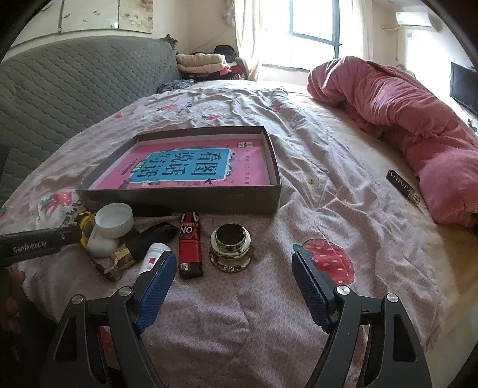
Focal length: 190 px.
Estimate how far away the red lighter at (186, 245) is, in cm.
19.8
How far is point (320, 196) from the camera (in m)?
0.25
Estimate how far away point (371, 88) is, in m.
0.43
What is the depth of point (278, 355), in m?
0.10
